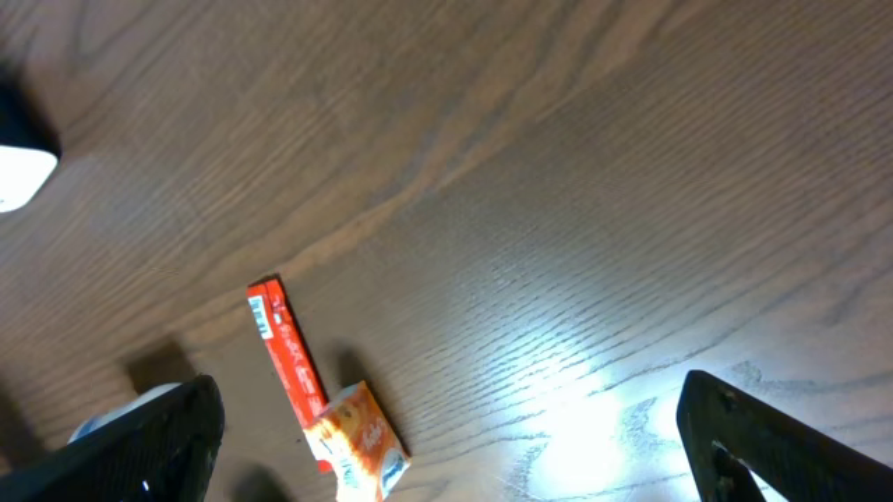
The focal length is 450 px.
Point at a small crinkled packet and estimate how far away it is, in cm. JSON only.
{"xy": [352, 438], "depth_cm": 29.6}
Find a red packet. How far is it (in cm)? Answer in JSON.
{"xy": [276, 326], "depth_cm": 33.8}
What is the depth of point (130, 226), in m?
0.37
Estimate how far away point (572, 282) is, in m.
0.28
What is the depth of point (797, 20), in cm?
21.7
